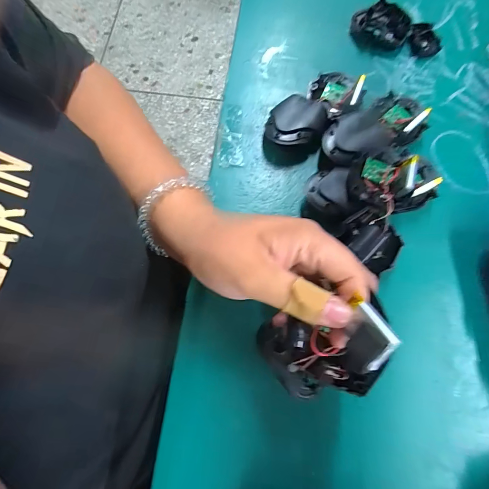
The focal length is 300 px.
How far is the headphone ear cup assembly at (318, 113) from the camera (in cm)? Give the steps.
Edges: (268, 141), (365, 75)
Actual size ≈ 11.5 cm
Apparent size = √((365 − 268)² + (141 − 75)²) = 117 px
Depth = focal length × actual size / apparent size = 300 × 11.5 / 117 = 29.5 cm
